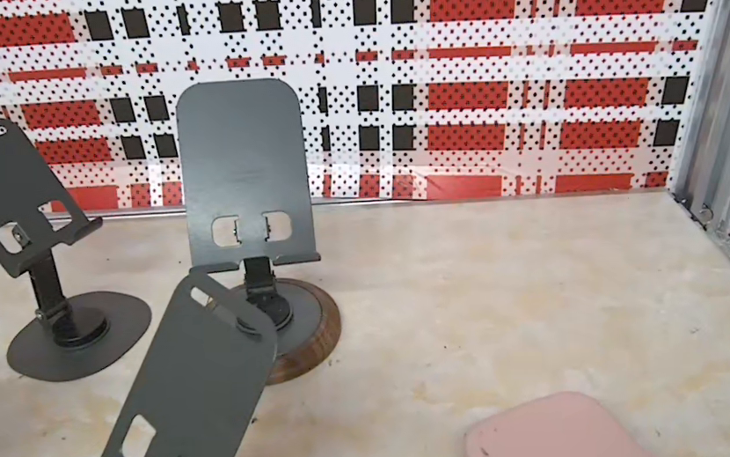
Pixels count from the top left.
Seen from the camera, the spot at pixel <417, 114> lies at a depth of 0.531 m.
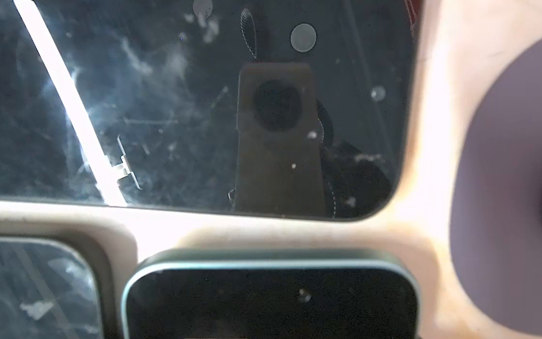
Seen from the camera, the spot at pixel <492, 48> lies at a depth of 0.081 m.
